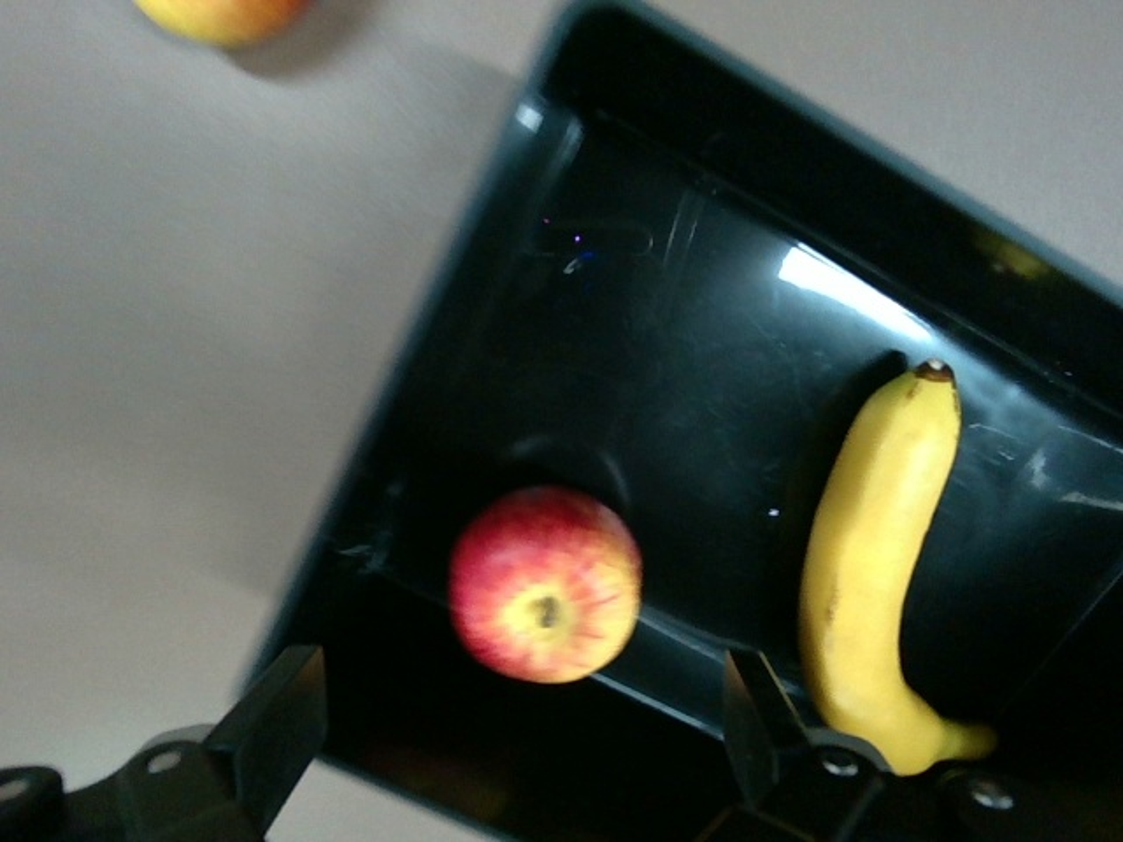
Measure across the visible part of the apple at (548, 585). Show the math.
Real size ≈ 6.9 cm
Endpoints: (450, 585), (639, 585)
Apparent size = 639 - 450 = 189 px
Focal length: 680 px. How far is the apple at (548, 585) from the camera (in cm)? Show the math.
Distance from the camera = focal length · real size / apparent size = 680 · 6.9 / 189 = 24.8 cm
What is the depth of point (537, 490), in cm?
26.9
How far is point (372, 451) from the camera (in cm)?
20.6
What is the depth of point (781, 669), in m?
0.321
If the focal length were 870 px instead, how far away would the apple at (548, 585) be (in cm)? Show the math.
Distance from the camera = focal length · real size / apparent size = 870 · 6.9 / 189 = 31.8 cm
